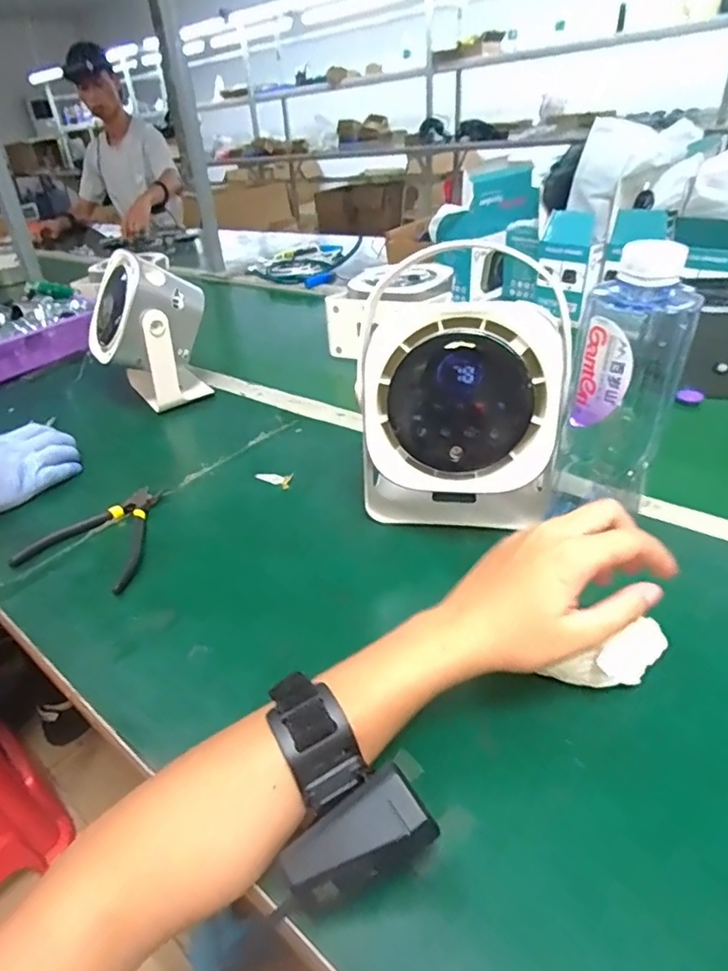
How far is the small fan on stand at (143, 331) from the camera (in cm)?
75.8
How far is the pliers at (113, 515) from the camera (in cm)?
52.6
